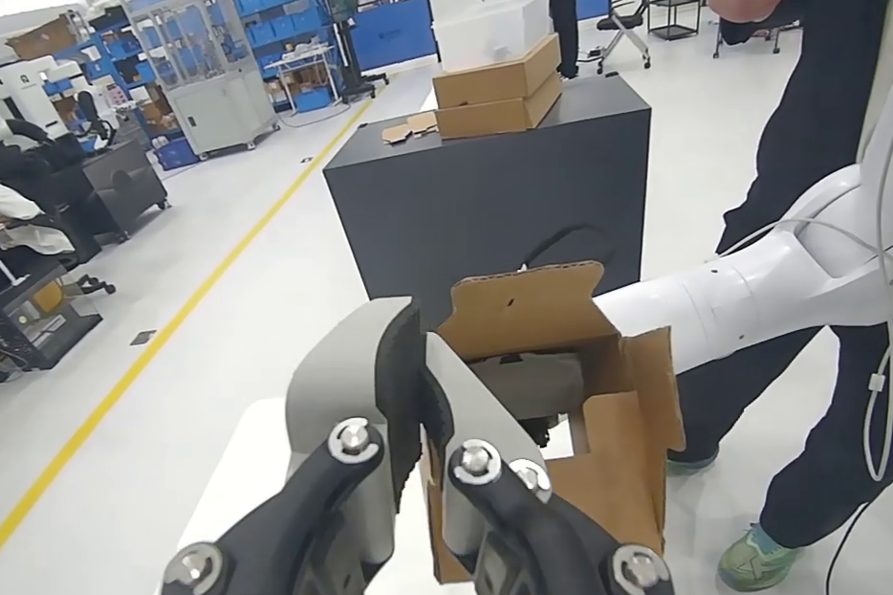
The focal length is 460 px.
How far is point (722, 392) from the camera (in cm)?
92.3
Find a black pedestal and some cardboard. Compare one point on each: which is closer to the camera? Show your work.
Black pedestal: at (430, 210), depth ≈ 109.4 cm
Cardboard: at (613, 477), depth ≈ 16.1 cm
Compare the depths: 16.1 < 109.4
Answer: cardboard
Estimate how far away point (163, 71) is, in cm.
473.6
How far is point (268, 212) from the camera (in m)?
3.483
